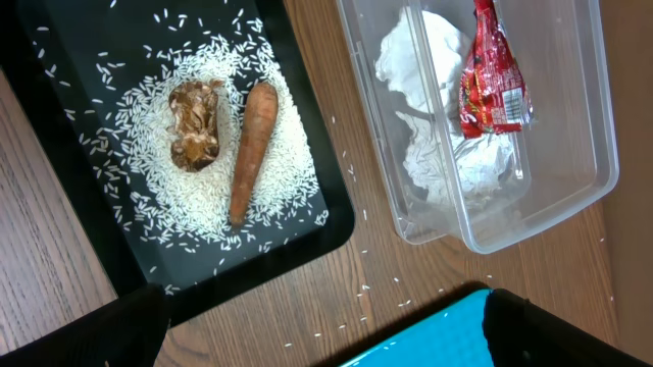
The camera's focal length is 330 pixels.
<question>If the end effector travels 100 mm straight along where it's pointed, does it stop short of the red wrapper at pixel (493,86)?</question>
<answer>yes</answer>
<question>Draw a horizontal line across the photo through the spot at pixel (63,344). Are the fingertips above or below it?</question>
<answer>above</answer>
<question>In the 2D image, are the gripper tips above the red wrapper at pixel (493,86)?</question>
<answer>no</answer>
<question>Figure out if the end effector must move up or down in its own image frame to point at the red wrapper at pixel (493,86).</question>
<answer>up</answer>
